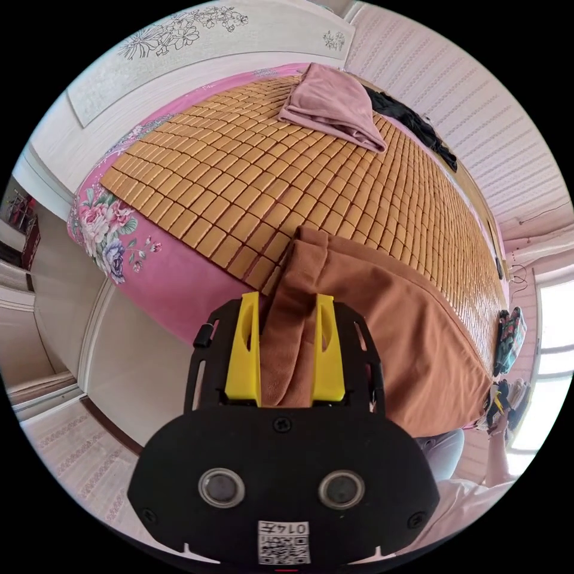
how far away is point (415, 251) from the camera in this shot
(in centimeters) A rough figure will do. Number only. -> 25
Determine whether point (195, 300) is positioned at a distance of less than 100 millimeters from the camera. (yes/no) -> No.
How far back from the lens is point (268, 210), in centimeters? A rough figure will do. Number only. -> 20
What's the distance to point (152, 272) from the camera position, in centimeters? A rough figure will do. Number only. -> 17
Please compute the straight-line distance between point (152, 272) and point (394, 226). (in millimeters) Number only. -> 376
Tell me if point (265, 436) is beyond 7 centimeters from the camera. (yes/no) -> No.
